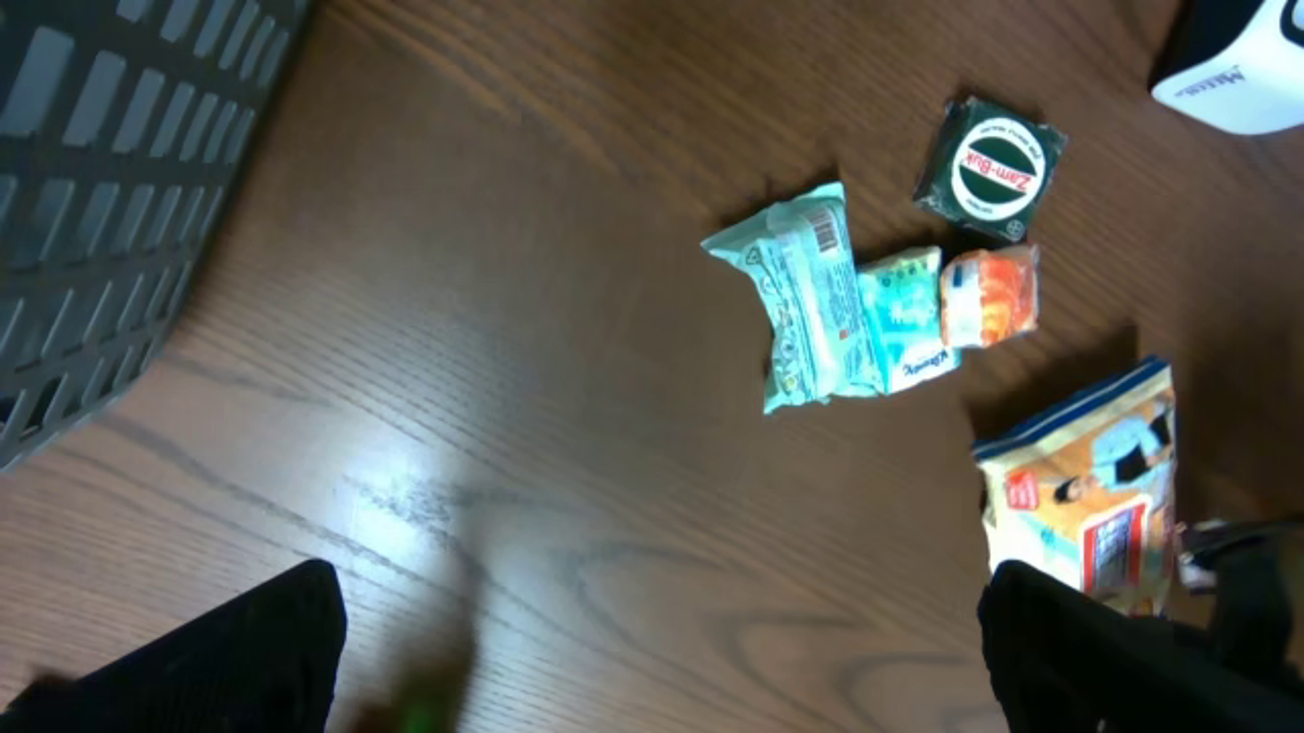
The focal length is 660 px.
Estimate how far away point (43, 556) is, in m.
0.346
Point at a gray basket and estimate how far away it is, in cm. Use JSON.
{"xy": [137, 78], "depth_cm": 20.0}
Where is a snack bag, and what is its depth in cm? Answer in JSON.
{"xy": [1080, 469], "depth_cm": 40.0}
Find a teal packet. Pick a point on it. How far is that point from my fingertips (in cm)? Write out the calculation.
Where the fingertips would meet: pixel (649, 601), depth ≈ 9.5 cm
Teal packet: pixel (789, 245), depth ≈ 34.8 cm
Forward = object depth − fingertip depth = 34.8 − 9.5 = 25.3 cm
Right of the fingertips ≈ 7.1 cm
Down from the fingertips ≈ -9.8 cm
Distance = √(forward² + right² + down²) = √(25.3² + 7.1² + (-9.8)²) = 28.0 cm
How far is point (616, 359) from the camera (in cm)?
37.9
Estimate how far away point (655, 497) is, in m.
0.400
